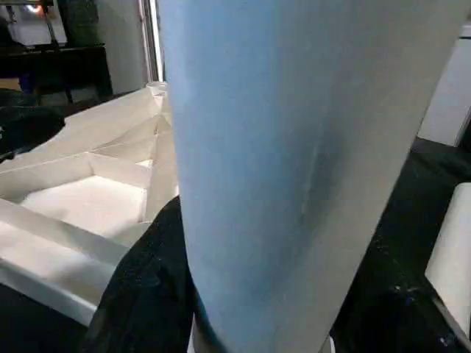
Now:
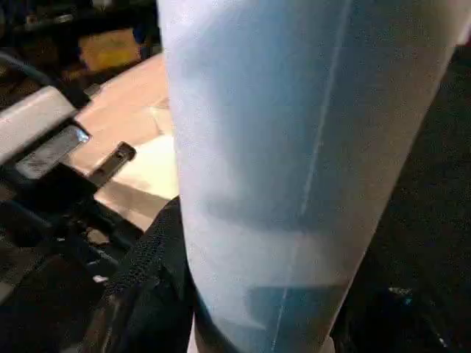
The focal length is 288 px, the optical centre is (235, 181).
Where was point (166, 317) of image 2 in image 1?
on the gripper
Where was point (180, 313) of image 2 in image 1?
on the gripper
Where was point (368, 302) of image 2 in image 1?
on the gripper
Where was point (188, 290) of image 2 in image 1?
on the gripper
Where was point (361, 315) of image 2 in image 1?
on the gripper
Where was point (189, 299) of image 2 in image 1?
on the gripper
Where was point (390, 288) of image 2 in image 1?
on the gripper
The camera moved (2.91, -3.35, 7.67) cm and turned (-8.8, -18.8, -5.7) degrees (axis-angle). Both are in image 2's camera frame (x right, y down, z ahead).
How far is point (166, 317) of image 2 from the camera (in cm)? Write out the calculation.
In image 1: it moves with the camera, so can't triangulate
Depth ~ 6.6 cm
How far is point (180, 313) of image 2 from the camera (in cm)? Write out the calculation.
In image 1: it moves with the camera, so can't triangulate
Depth ~ 7.1 cm
